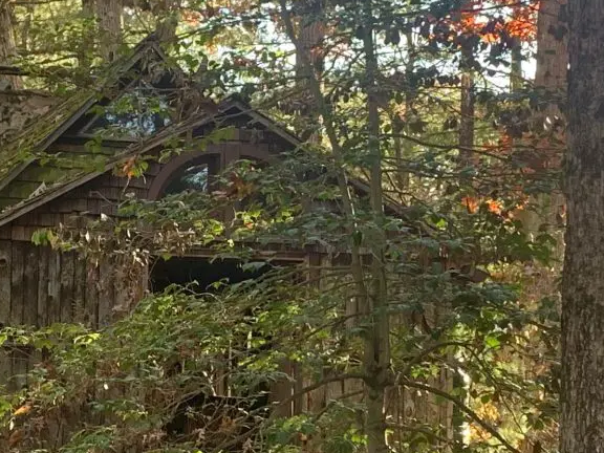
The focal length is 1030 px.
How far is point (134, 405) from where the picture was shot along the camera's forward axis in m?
5.81

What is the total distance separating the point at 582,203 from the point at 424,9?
53.8 inches

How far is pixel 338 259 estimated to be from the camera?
13.0 m

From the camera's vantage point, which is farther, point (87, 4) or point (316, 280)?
point (87, 4)

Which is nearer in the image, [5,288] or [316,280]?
[316,280]

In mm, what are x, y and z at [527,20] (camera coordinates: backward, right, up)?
(-10134, 2175, 1990)

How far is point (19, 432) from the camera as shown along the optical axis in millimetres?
6638

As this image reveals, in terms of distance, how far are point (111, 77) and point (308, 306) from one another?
1.83 meters

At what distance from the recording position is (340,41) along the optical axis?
598cm

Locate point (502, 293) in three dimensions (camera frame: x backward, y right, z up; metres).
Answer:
(-5.42, 1.04, -0.34)

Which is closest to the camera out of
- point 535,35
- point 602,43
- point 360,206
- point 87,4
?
point 602,43

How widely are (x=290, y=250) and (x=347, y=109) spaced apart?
7.38m

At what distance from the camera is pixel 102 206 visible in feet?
43.3

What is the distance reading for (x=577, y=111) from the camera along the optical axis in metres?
5.54

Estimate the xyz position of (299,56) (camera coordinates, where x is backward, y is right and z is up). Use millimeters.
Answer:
(-6040, -17, 996)

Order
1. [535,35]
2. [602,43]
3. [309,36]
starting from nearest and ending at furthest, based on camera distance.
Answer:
[602,43], [309,36], [535,35]

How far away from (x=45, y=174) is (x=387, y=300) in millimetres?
9630

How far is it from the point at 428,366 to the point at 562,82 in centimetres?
764

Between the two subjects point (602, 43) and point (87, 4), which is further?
point (87, 4)

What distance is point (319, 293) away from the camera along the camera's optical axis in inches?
245

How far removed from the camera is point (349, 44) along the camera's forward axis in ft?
19.8

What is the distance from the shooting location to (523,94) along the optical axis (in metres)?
5.85

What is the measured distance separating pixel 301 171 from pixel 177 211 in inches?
30.1
